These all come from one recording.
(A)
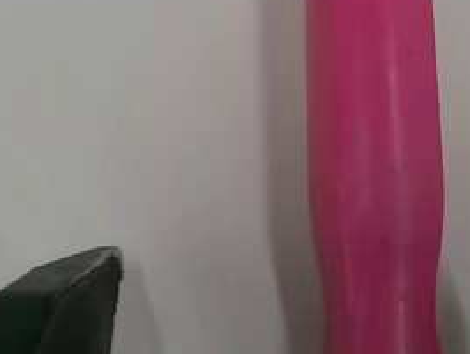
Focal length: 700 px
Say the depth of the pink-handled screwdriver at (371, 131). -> 0.101 metres.
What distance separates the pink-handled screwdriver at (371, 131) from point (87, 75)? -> 0.048 metres.
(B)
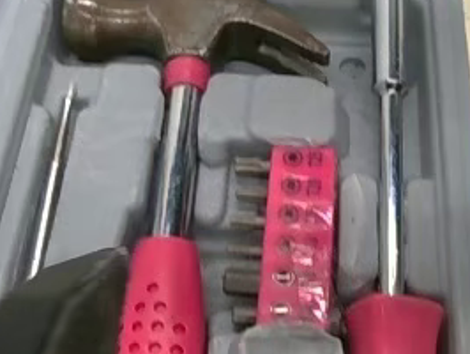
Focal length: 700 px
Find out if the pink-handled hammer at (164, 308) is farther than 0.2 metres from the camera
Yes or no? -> No.
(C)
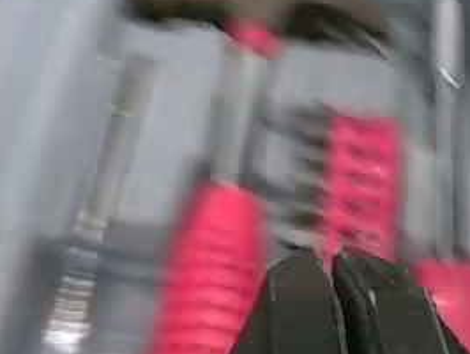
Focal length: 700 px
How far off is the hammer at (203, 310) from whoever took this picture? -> 0.144 metres.
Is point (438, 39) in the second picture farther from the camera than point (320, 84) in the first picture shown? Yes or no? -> Yes.
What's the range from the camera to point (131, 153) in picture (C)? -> 0.170 metres.
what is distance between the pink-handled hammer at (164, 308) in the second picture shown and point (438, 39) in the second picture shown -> 0.101 metres.
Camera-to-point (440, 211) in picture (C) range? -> 0.168 metres.
